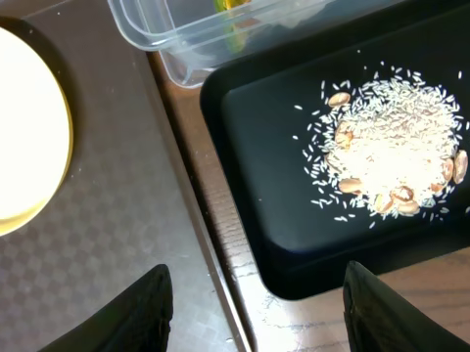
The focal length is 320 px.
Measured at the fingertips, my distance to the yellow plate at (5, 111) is 30.1 centimetres.
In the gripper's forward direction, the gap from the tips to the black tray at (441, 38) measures 21.5 centimetres.
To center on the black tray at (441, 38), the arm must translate right.
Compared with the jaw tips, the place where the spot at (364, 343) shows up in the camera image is lower.
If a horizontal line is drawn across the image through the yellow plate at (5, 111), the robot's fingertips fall below it.
